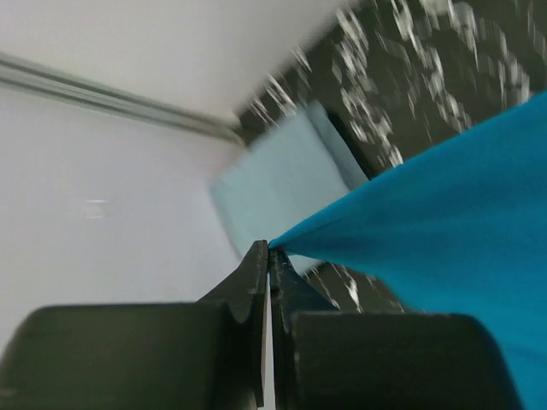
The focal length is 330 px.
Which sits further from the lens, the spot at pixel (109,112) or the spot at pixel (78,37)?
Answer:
The spot at pixel (109,112)
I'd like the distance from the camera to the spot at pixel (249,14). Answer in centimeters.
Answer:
47.4 cm
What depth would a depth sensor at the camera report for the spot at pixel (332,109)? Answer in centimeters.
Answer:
52.5 cm
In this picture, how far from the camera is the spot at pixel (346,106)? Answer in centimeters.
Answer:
50.9 cm
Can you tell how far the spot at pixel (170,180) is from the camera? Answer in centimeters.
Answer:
54.5 cm
